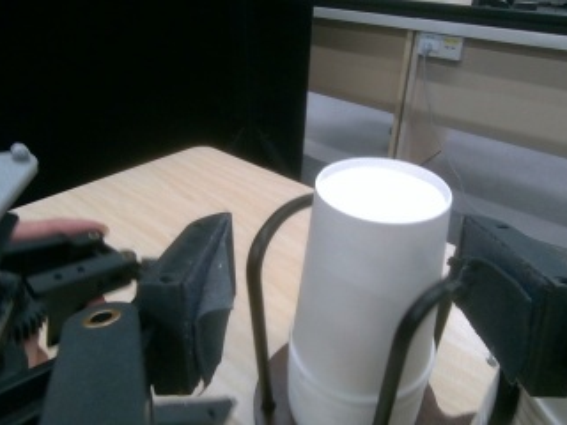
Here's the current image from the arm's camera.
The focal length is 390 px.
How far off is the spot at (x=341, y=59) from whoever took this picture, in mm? 1676mm.
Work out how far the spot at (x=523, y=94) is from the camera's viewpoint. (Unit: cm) 116.0cm.
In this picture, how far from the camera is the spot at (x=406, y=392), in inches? 6.8in.
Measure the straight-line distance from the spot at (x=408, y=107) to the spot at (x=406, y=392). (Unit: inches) 58.5in.
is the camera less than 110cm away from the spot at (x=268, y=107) No.
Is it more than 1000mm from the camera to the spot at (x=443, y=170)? Yes.
